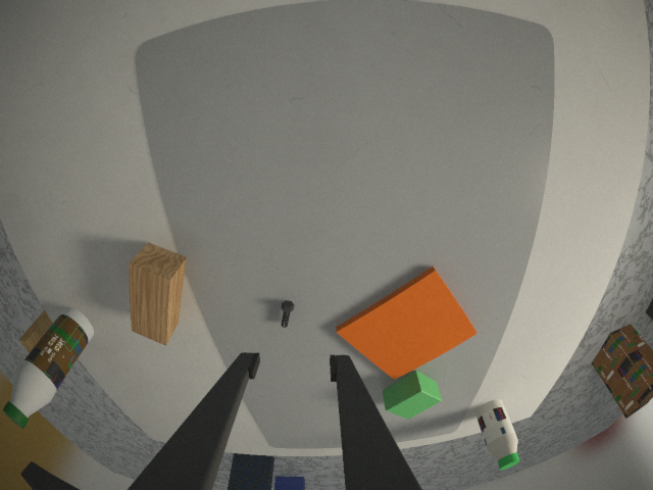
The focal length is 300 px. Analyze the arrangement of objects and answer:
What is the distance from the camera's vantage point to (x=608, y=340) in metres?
1.336

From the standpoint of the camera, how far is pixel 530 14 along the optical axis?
0.432 ft

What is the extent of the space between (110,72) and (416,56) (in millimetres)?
218

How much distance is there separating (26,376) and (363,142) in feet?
1.264

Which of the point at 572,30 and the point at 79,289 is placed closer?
the point at 572,30

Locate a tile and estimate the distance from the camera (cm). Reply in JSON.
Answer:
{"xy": [409, 326], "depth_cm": 25.4}

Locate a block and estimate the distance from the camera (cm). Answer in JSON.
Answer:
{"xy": [155, 292], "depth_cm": 20.3}

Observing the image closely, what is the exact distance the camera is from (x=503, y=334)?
276mm

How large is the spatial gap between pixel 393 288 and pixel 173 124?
21.3 cm

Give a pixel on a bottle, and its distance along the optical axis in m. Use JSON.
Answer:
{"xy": [48, 364], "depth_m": 0.195}

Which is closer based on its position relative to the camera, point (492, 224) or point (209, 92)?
point (209, 92)

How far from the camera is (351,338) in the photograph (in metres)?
0.260

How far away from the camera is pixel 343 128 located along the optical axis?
18.1 cm

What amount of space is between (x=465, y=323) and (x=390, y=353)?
0.079 meters

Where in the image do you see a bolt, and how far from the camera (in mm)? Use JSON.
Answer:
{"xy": [287, 308], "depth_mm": 240}

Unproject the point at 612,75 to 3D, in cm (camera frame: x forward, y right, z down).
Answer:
(14.1, 25.4, -15.1)

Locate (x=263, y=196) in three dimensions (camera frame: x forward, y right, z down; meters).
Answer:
(0.203, -0.044, -0.034)

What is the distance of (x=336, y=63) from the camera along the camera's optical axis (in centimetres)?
16.0

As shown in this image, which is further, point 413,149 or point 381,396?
point 381,396

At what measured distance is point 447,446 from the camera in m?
1.893

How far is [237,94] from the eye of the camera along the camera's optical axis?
6.63 inches
